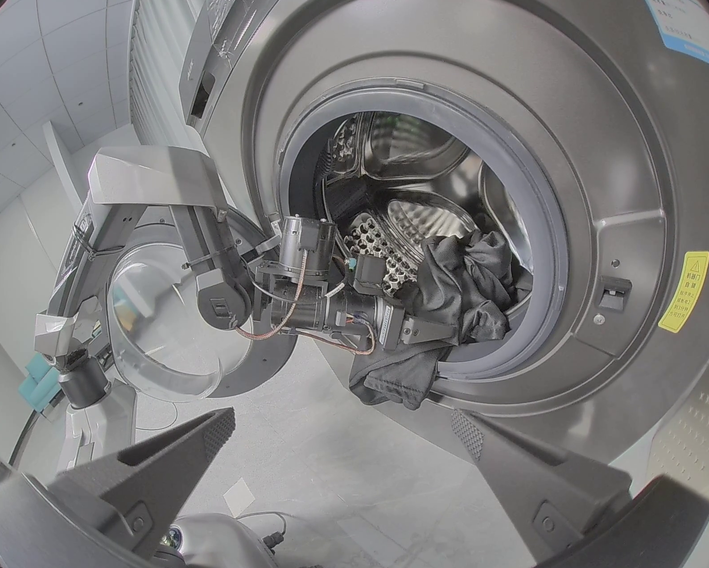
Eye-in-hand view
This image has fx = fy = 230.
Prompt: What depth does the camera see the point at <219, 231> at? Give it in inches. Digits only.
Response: 8.3

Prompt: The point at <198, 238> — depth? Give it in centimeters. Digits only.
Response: 19.6

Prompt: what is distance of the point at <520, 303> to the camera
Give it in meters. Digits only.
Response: 0.232

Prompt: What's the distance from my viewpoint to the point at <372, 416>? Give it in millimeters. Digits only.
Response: 566

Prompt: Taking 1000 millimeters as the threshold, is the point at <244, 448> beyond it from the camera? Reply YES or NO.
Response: NO

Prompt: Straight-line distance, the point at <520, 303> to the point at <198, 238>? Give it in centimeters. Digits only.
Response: 34.7

